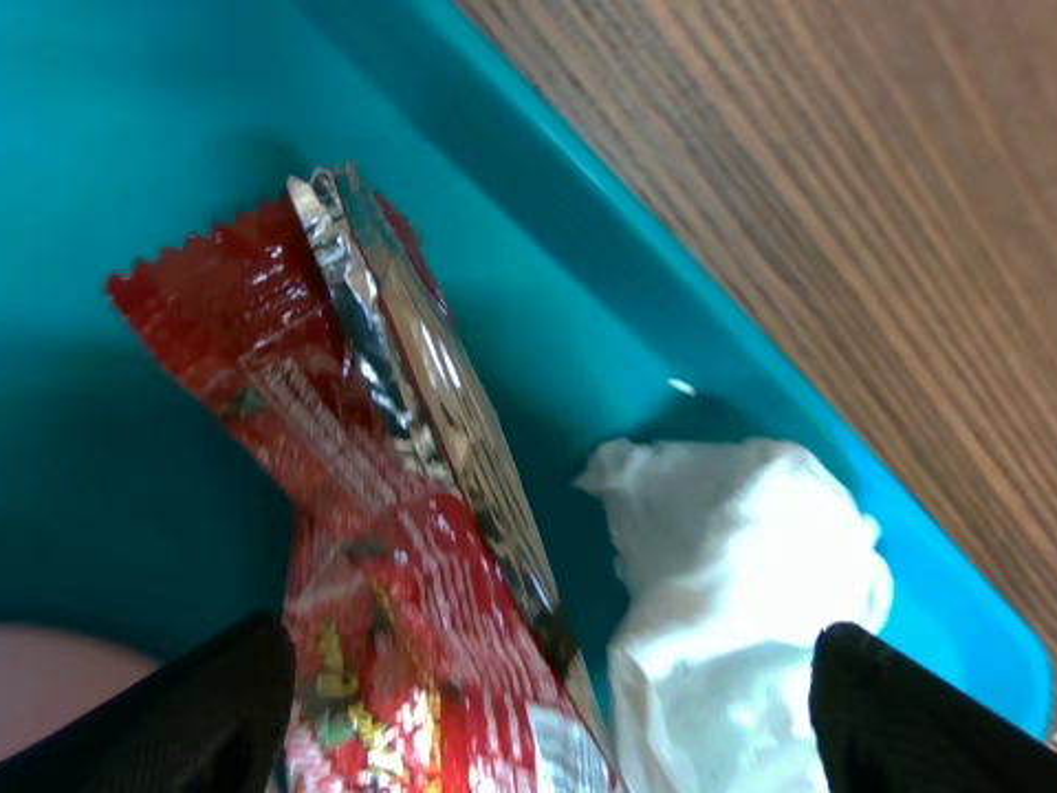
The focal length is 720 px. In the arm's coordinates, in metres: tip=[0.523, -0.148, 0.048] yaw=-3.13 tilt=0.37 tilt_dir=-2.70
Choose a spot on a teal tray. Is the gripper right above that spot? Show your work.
Teal tray: pixel (75, 124)
Spot straight below the gripper: (537, 632)
Gap right in the picture ≈ -0.055 m
Gap up in the picture ≈ 0.068 m
Picture right, in the arm's axes = (cos(yaw), sin(yaw)) = (cos(-3.13), sin(-3.13)) = (-1.000, -0.012)
Picture up, in the arm's axes = (-sin(yaw), cos(yaw)) = (0.012, -1.000)
Move = gap right * picture right + gap up * picture up = -0.055 * (-1.000, -0.012) + 0.068 * (0.012, -1.000) = (0.056, -0.067) m
Goal = tip + move = (0.523, -0.148) + (0.056, -0.067) = (0.579, -0.215) m
Distance to move = sqrt(0.056^2 + (-0.067)^2) = 0.087 m
Lined up (within 0.02 m)? 0.087 >= 0.02, so no
